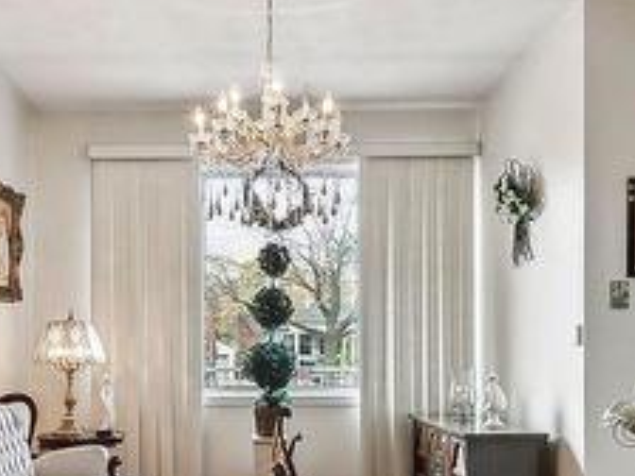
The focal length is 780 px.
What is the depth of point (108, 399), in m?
5.199
